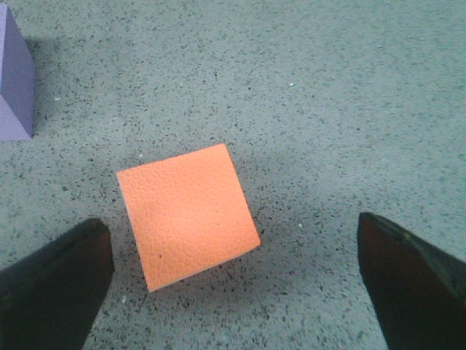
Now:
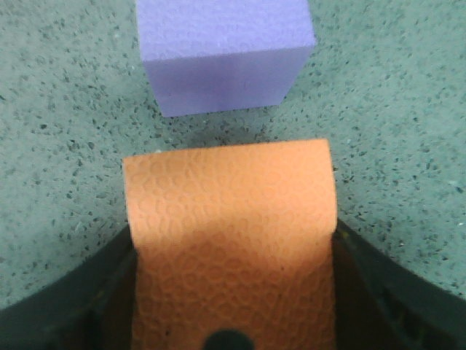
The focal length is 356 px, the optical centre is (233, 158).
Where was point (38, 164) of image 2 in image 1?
out of view
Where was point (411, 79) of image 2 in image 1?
[144, 127]
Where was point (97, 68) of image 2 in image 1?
out of view
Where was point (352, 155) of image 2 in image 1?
[84, 179]
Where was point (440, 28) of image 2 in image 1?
[174, 93]
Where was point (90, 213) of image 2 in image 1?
out of view
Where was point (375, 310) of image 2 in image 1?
on the gripper
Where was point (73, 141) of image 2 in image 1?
out of view
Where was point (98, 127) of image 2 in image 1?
out of view
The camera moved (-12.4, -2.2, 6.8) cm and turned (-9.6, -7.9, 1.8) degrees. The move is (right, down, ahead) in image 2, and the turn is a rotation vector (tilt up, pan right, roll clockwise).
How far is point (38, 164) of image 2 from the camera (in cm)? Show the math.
Match in image 1: out of view, so can't triangulate
Depth by eye ≈ 16.7 cm
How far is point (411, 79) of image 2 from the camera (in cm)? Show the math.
Match in image 1: (144, 127)
Lens distortion: small
With the camera's turn undone = (144, 127) rotated by (9.6, 7.9, -1.8) degrees = (191, 69)
Disparity in x = 191 - 411 = -220 px
Pixels from centre = 191 - 233 = -42 px
Depth = (focal length * move right - pixels from centre * move ahead) / disparity = (356 * (-12.4) - (-42) * 6.8) / (-220) = (-4414.4 - (-285.6)) / (-220) = -4128.8 / (-220) = 18.8 cm
